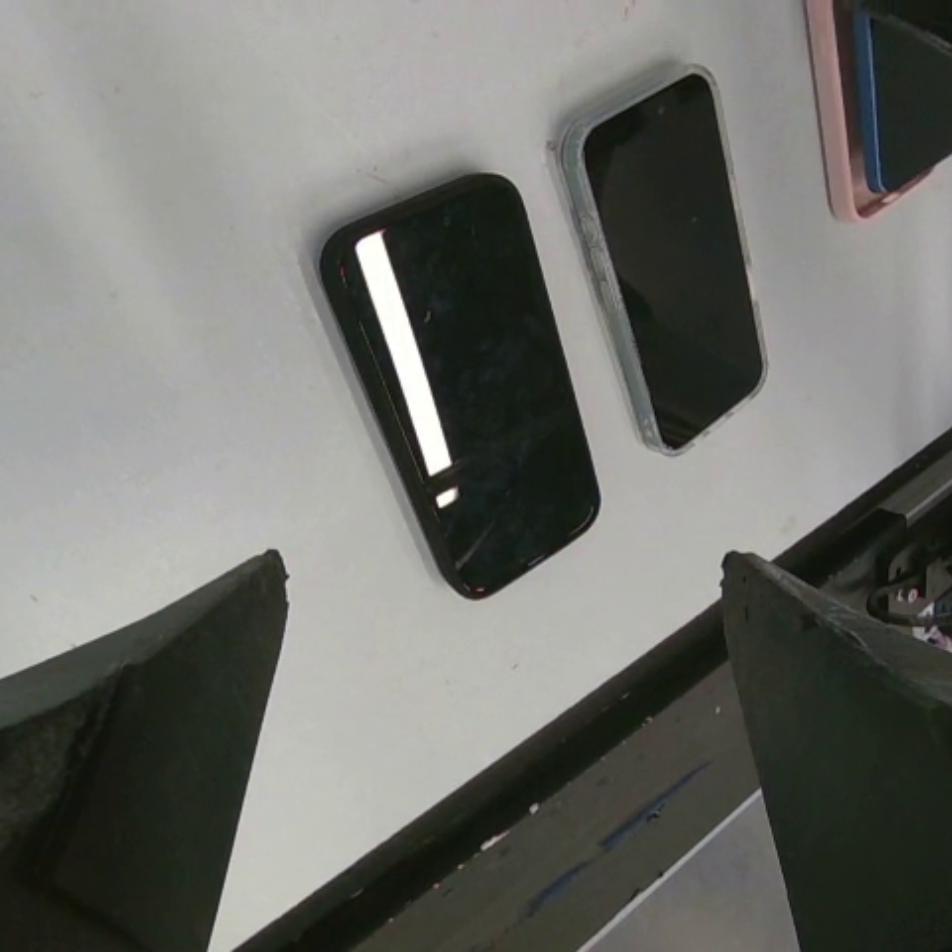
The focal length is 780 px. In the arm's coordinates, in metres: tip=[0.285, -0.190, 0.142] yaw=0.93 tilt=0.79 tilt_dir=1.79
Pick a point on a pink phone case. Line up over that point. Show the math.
Pink phone case: at (853, 203)
Going straight down, the gripper lands at: (283, 433)
Offset right in the image ≈ 0.285 m
Offset up in the image ≈ 0.076 m
Image right, in the arm's axes = (cos(yaw), sin(yaw)) = (cos(0.93), sin(0.93)) = (0.598, 0.802)
Image up, in the arm's axes = (-sin(yaw), cos(yaw)) = (-0.802, 0.598)
Move = offset right × image right + offset up × image up = 0.285 × (0.598, 0.802) + 0.076 × (-0.802, 0.598) = (0.109, 0.274) m
Goal = tip + move = (0.285, -0.190) + (0.109, 0.274) = (0.394, 0.084) m
Length of the move = √(0.109² + 0.274²) = 0.295 m
Lined up before the move (within 0.02 m)? 0.295 ≥ 0.02, so no
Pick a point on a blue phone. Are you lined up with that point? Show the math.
Blue phone: at (911, 88)
Going straight down, the gripper lands at: (283, 433)
Offset right in the image ≈ 0.299 m
Offset up in the image ≈ 0.126 m
Image right, in the arm's axes = (cos(yaw), sin(yaw)) = (cos(0.93), sin(0.93)) = (0.598, 0.802)
Image up, in the arm's axes = (-sin(yaw), cos(yaw)) = (-0.802, 0.598)
Move = offset right × image right + offset up × image up = 0.299 × (0.598, 0.802) + 0.126 × (-0.802, 0.598) = (0.078, 0.315) m
Goal = tip + move = (0.285, -0.190) + (0.078, 0.315) = (0.363, 0.125) m
Length of the move = √(0.078² + 0.315²) = 0.325 m
Lined up (within 0.02 m)? 0.325 ≥ 0.02, so no
